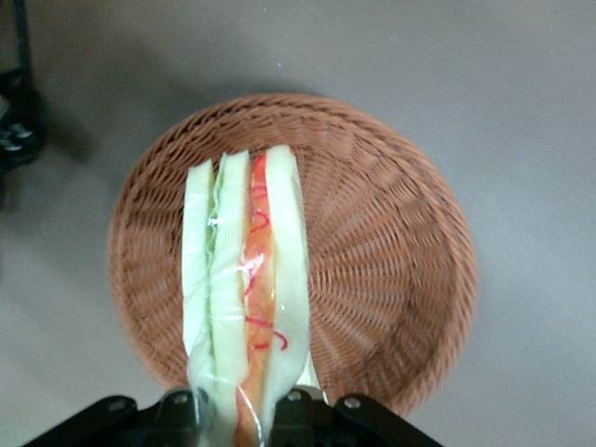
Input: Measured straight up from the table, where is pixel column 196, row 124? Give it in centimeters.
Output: 5.3 cm
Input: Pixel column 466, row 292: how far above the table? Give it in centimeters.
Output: 5.9 cm
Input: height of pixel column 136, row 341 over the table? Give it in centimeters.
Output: 5.5 cm
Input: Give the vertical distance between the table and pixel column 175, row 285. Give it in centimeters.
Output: 1.8 cm
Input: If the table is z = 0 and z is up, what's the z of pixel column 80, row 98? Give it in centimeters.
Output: 0.0 cm
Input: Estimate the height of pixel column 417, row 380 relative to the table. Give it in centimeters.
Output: 5.3 cm
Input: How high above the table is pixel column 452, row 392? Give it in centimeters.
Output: 0.0 cm
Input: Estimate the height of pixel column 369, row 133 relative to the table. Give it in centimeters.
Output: 5.8 cm
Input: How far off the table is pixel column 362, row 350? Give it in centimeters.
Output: 1.6 cm
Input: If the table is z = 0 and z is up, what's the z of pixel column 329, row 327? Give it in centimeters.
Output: 1.6 cm
